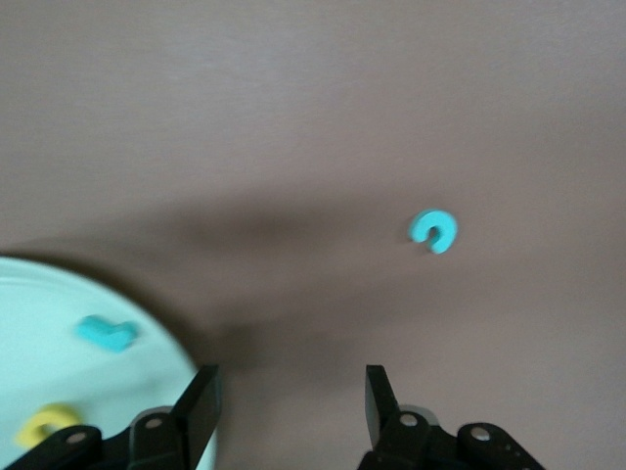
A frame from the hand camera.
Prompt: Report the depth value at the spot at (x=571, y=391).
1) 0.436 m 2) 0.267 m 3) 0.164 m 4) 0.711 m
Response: 2) 0.267 m

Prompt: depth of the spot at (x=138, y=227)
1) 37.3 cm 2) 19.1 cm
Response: 2) 19.1 cm

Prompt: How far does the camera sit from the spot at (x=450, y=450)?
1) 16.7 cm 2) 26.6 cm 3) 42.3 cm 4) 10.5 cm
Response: 4) 10.5 cm

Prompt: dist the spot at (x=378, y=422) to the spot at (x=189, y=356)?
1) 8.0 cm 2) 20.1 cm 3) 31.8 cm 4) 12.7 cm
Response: 4) 12.7 cm

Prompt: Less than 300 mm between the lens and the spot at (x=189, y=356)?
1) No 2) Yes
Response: 2) Yes

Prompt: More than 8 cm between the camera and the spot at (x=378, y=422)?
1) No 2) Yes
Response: 2) Yes

